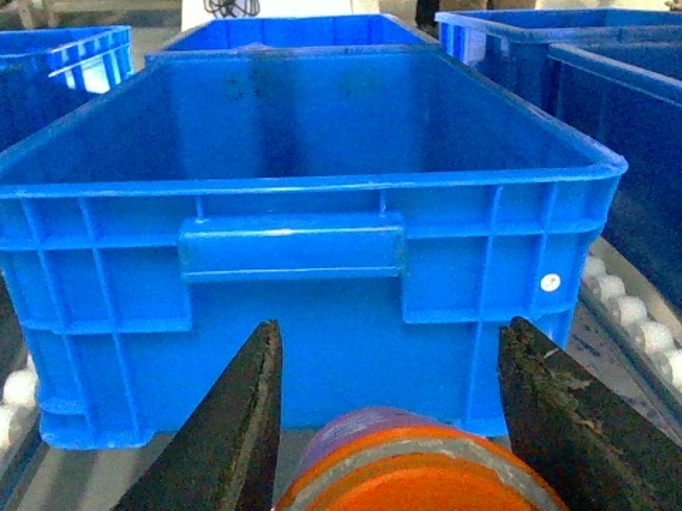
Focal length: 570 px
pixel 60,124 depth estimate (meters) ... 0.35
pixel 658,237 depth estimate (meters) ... 0.48
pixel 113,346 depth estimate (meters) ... 0.29
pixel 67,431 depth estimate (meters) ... 0.31
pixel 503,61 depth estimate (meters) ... 0.73
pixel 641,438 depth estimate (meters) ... 0.07
